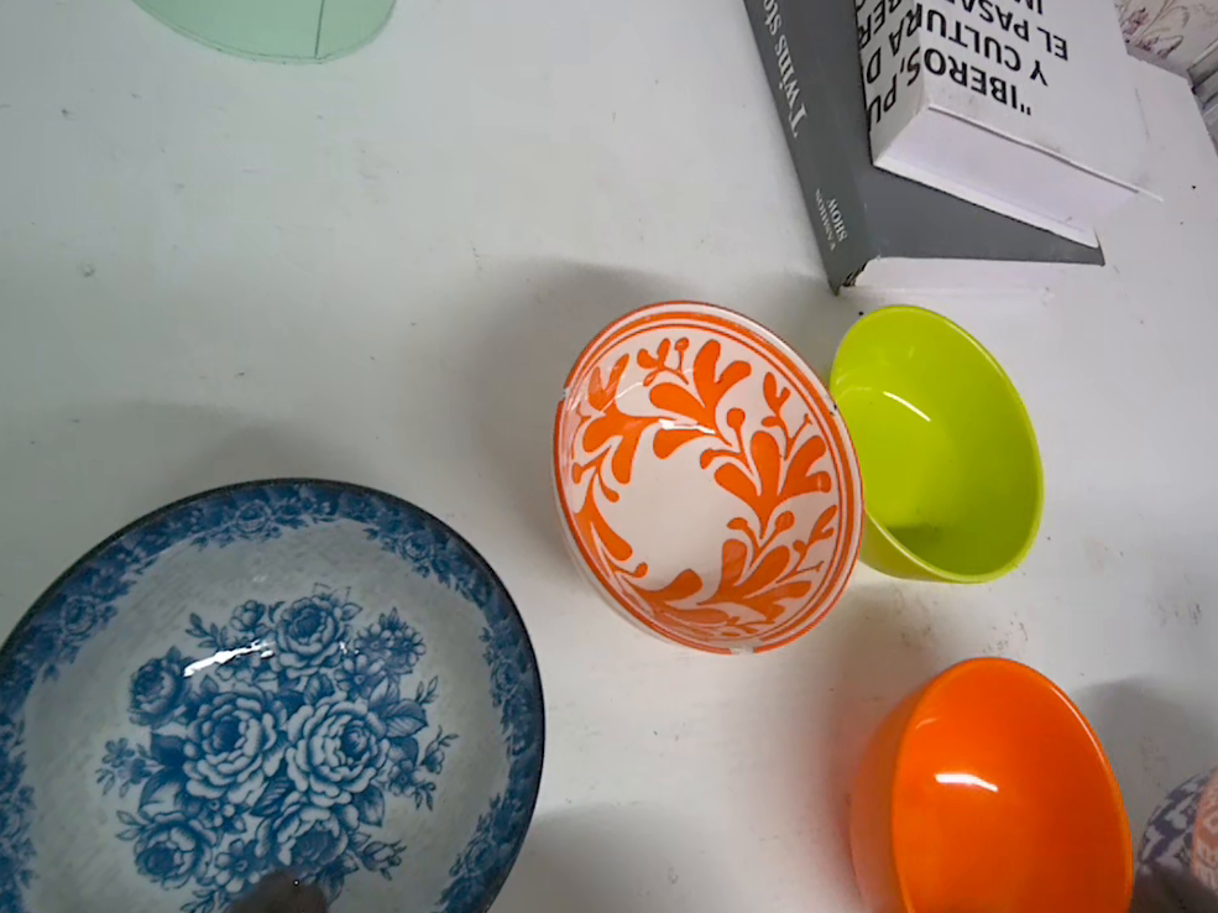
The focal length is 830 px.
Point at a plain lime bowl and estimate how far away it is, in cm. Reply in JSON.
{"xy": [934, 411], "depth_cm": 38.6}
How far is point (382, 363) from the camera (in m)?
0.291
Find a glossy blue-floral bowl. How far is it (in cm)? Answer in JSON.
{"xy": [257, 700], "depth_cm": 23.1}
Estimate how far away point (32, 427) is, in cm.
23.6
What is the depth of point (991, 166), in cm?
40.7
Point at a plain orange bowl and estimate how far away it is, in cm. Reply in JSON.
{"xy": [991, 839], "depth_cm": 32.6}
